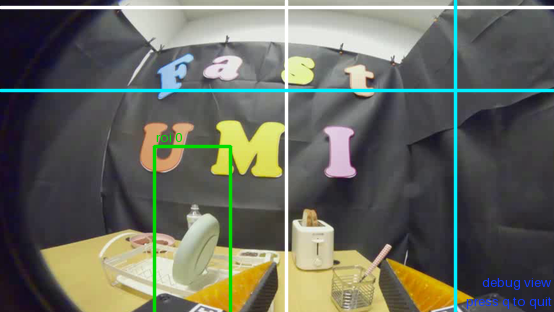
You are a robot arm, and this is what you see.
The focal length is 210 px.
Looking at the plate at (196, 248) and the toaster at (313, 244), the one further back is the toaster.
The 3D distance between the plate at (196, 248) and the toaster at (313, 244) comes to 39.1 cm.
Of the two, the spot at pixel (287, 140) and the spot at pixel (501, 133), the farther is the spot at pixel (287, 140).
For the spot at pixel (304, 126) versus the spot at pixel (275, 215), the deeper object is the spot at pixel (304, 126).
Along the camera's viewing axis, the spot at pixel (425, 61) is 81.8 cm out.
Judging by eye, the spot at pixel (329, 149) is 105.4 cm from the camera.
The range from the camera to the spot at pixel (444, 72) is 65.7 cm.
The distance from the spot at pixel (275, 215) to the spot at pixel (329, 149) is 46.9 cm.
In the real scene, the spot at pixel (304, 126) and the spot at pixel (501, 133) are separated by 91.8 cm, point to point.
